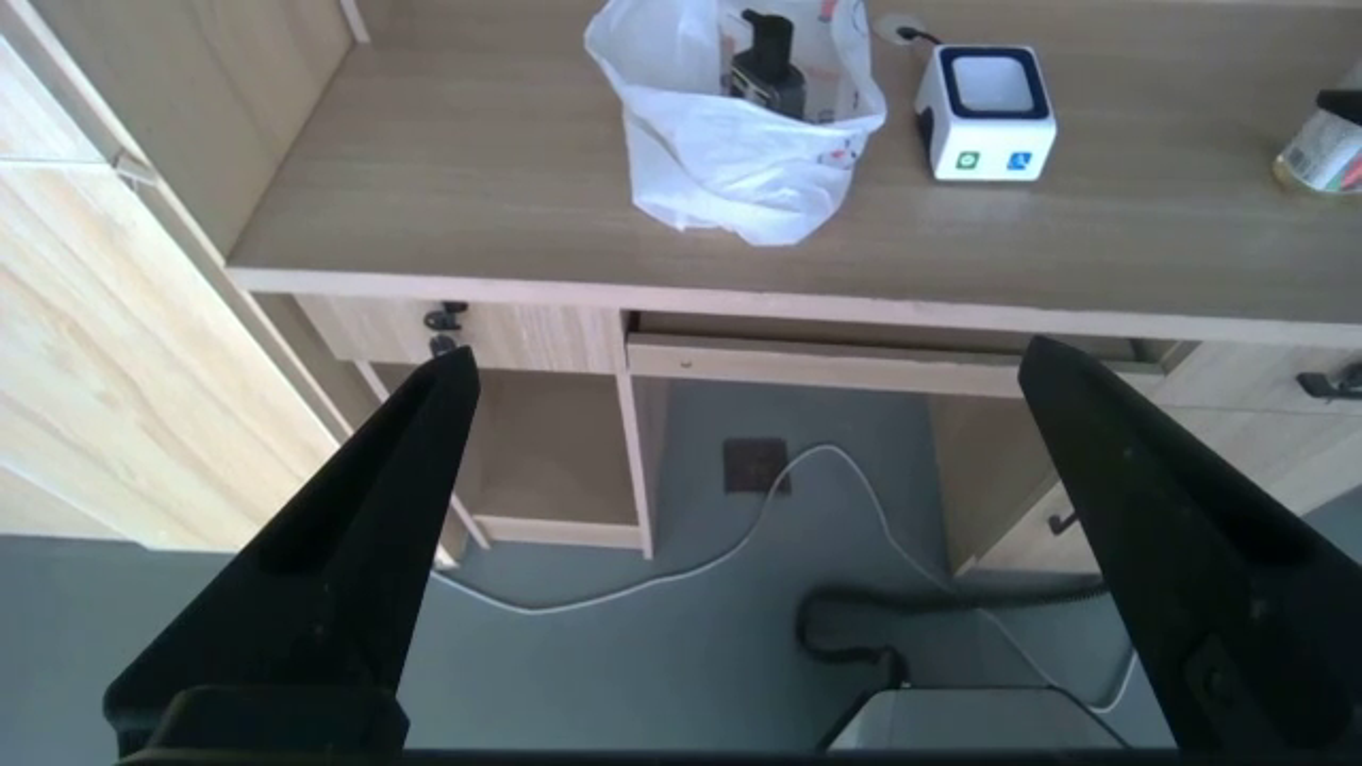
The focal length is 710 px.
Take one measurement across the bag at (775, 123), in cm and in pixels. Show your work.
Real size ≈ 20.6 cm
Opposite edges: (624, 123), (884, 123)
Size in pixels = 884 - 624 = 260 px
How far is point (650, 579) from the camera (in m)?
1.129
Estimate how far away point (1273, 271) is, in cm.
55.1
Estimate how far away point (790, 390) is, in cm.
131.3
